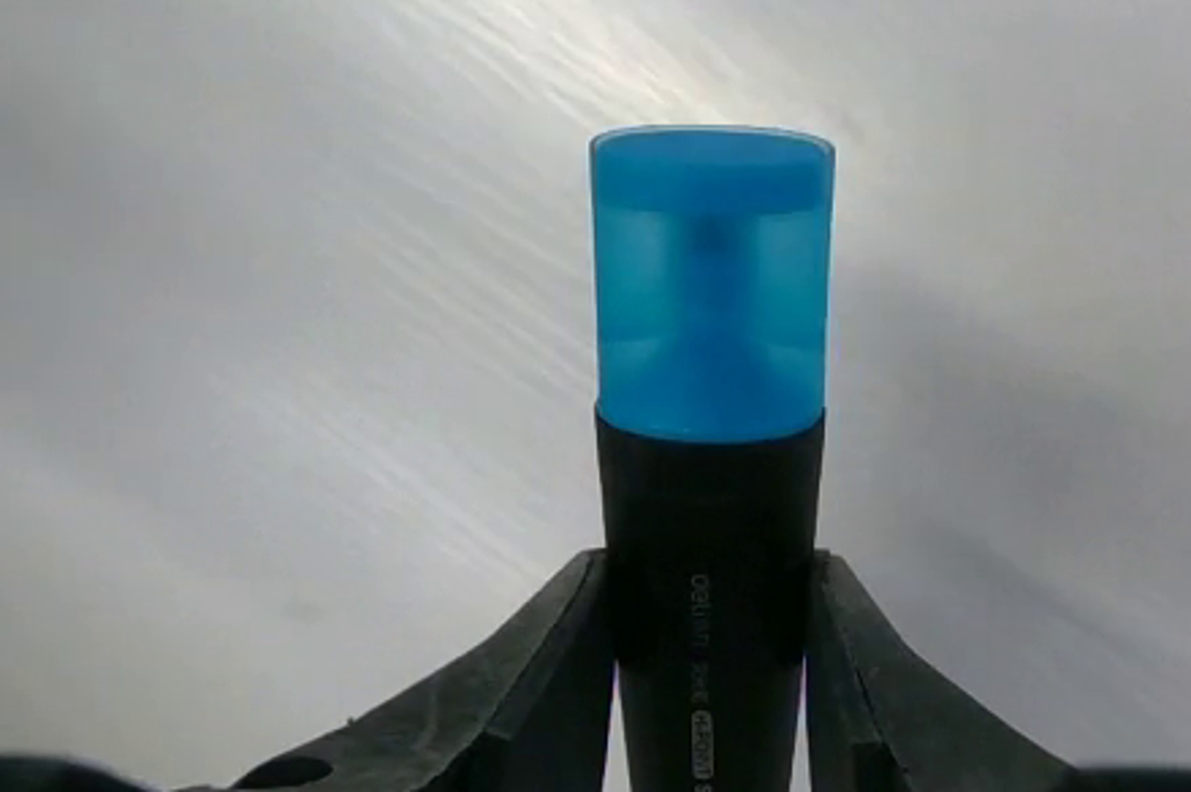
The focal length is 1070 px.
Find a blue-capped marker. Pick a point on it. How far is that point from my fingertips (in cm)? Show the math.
Where the fingertips would meet: at (709, 579), depth ≈ 14.9 cm
Blue-capped marker: at (712, 218), depth ≈ 10.9 cm
Ahead = object depth − fingertip depth = 10.9 − 14.9 = -4.0 cm
Right of the fingertips ≈ 0.2 cm
Down from the fingertips ≈ -4.2 cm
Straight-line distance = √(ahead² + right² + down²) = √((-4.0)² + 0.2² + (-4.2)²) = 5.8 cm
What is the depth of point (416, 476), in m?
0.251
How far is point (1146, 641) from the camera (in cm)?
23.1
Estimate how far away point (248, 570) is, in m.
0.262
